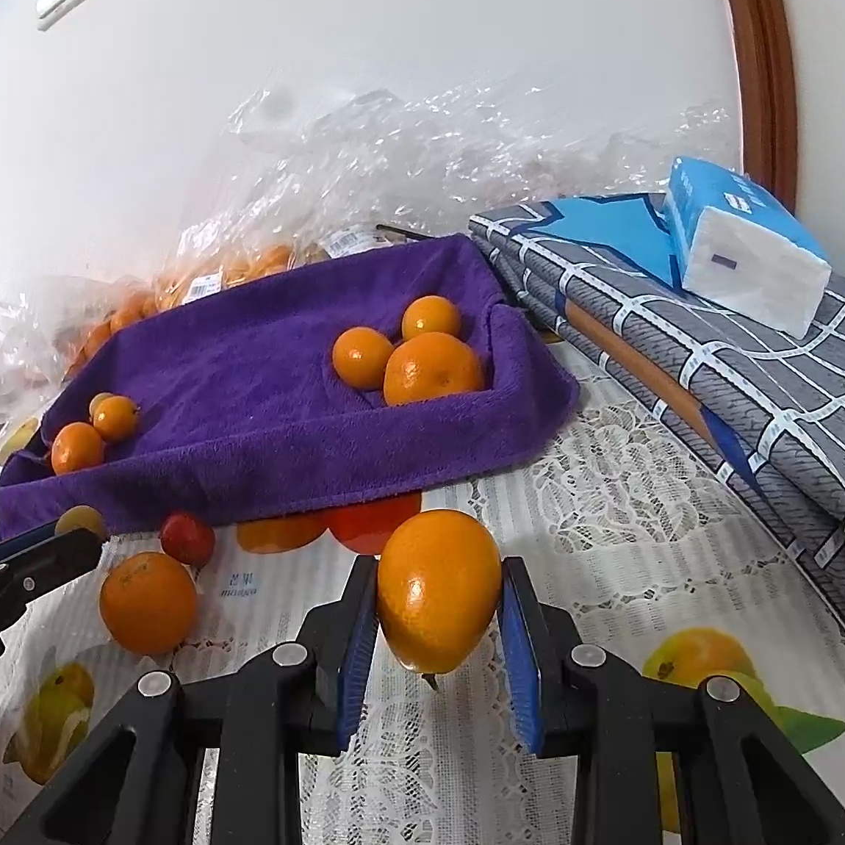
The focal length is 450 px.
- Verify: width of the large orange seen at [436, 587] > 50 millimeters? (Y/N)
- N
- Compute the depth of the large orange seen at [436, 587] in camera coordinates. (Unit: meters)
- 0.098 meters
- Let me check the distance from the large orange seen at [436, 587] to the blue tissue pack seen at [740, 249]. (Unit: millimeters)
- 228 millimeters
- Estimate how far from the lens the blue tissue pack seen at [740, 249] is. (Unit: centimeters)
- 18.3 centimeters
